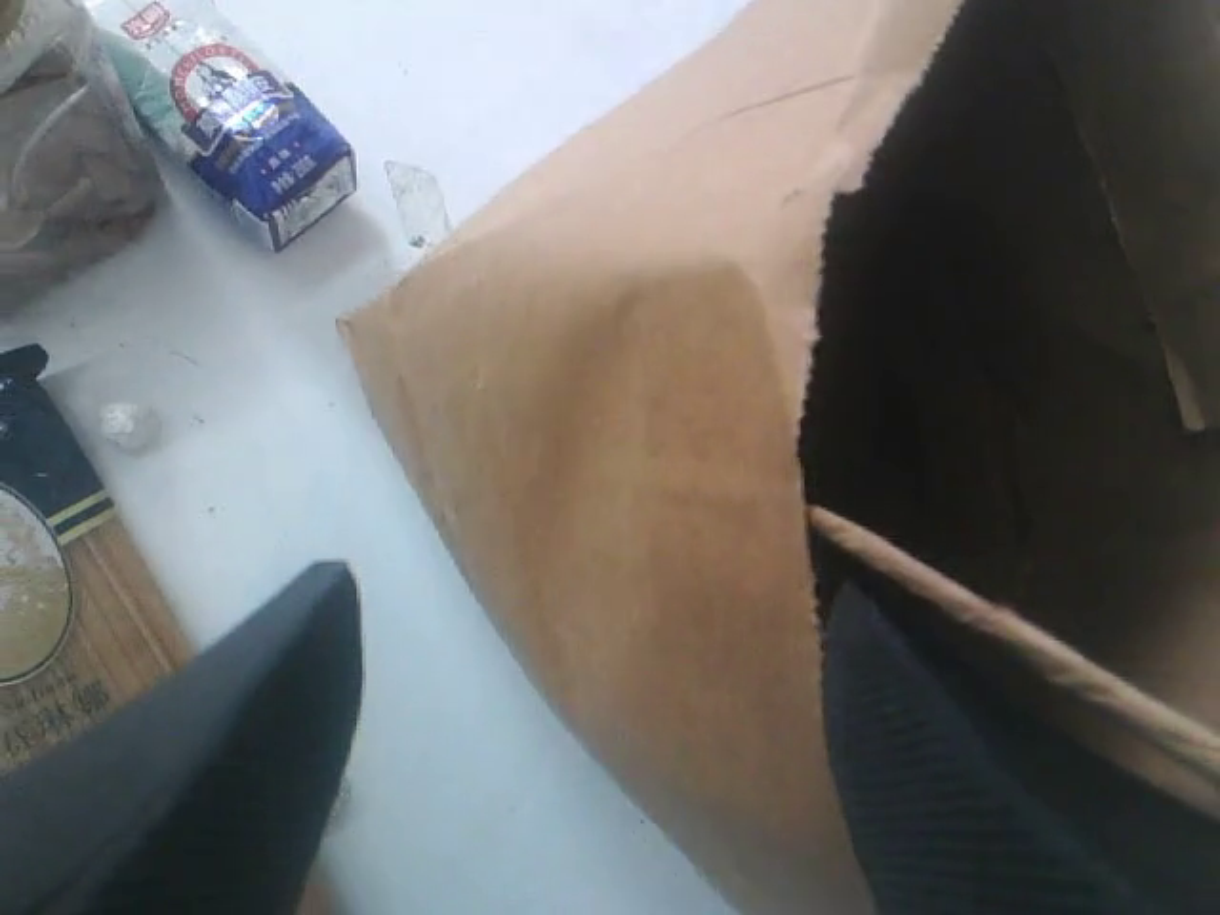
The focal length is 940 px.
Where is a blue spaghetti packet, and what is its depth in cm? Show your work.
Location: (204, 90)
Edge pixels: (169, 147), (262, 57)
Apparent size = √((262 − 169)² + (147 − 57)²) = 129 px
Real size ≈ 4.9 cm
Distance = focal length × real size ÷ apparent size = 940 × 4.9 ÷ 129 = 35.7 cm
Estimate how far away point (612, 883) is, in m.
0.374
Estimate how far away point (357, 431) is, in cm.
38.7
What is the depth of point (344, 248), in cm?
40.3
